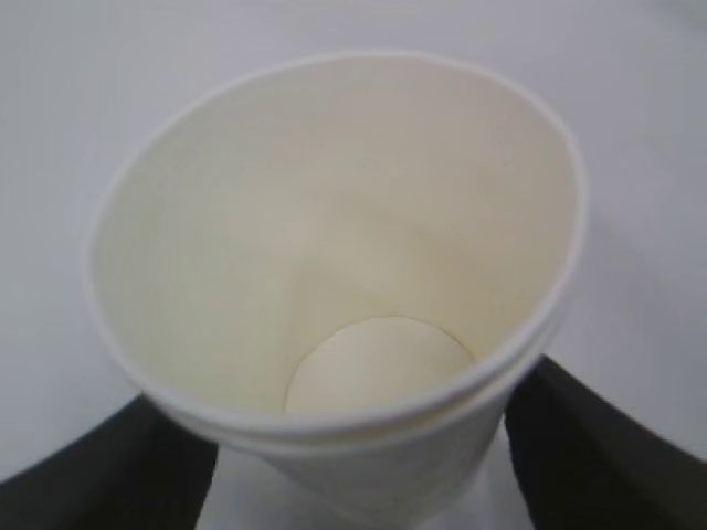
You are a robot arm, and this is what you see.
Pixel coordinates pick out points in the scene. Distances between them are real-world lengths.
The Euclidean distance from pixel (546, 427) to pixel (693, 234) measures 9.2 cm.
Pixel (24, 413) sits 15.3 cm from the camera.
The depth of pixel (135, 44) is 29.0 cm.
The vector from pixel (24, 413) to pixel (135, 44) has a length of 20.7 cm.
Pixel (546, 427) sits 9.8 cm from the camera.
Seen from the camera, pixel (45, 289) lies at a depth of 18.3 cm.
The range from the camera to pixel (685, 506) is 6.4 cm.
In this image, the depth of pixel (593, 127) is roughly 19.1 cm.
